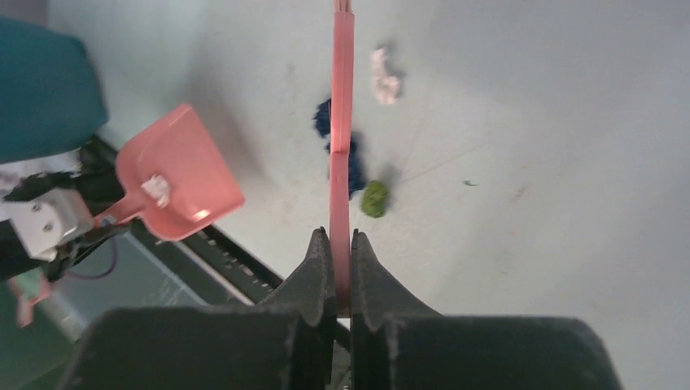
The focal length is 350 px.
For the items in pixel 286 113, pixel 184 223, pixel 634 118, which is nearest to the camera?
pixel 634 118

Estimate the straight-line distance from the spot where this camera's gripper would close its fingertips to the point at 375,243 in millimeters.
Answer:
271

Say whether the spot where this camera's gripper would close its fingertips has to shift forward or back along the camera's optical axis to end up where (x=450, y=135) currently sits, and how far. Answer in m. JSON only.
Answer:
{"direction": "forward", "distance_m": 0.196}

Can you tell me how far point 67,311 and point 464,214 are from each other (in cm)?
97.8

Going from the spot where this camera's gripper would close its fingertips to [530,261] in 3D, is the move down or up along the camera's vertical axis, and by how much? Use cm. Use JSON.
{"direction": "down", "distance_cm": 4.8}

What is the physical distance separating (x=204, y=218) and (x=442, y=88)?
323mm

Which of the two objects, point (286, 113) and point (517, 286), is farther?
point (286, 113)

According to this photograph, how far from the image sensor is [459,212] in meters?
0.361

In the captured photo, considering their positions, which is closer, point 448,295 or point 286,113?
point 448,295

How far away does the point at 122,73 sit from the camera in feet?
1.771

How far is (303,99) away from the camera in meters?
0.408

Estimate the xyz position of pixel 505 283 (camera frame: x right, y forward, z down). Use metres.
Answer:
(0.161, 0.357, 0.090)

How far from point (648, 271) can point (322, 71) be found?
363 millimetres

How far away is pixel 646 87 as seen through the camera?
27.0cm

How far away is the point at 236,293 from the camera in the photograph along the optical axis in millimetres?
547

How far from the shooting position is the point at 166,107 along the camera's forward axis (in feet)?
1.690

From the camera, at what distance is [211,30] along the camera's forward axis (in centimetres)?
44.3

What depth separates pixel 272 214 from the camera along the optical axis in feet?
1.561

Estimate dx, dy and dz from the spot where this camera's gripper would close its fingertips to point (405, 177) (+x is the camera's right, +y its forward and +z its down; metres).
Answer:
(0.063, 0.228, -0.036)

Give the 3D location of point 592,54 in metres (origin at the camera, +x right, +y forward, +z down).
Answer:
(0.197, 0.279, -0.113)

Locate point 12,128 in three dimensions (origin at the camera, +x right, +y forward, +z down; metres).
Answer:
(-0.459, 0.476, -0.091)

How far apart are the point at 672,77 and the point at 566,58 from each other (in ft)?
0.239

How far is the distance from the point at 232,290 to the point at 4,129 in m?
0.378

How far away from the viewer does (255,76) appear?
430 mm

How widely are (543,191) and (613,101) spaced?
0.090m

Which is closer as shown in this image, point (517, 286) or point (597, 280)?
point (597, 280)

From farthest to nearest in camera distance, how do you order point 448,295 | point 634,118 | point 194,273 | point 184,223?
point 194,273, point 184,223, point 448,295, point 634,118
